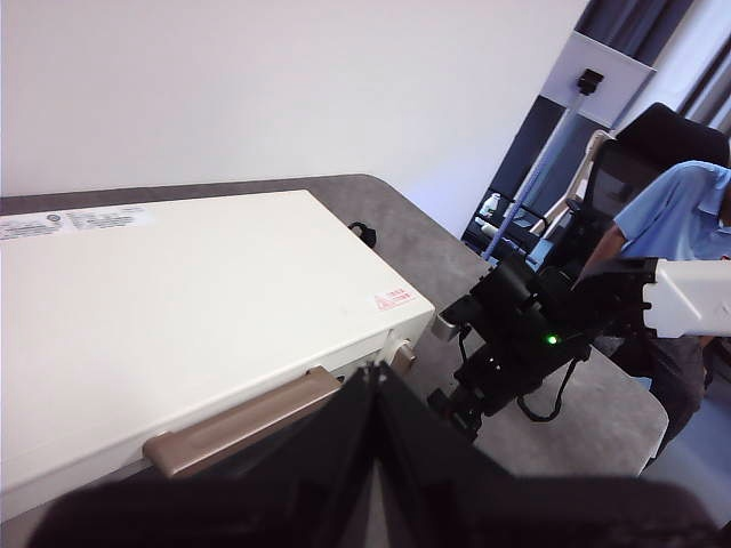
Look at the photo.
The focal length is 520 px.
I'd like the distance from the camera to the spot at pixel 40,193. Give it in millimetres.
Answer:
Approximately 681 millimetres
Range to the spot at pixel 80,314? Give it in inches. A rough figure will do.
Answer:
Approximately 13 inches
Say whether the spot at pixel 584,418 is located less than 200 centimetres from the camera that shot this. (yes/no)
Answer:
Yes
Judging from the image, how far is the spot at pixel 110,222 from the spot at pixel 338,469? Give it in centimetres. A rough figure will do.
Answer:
Approximately 38 centimetres
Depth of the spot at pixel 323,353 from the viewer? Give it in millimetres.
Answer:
Approximately 377 millimetres
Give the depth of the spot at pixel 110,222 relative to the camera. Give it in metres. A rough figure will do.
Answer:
Approximately 0.40 metres
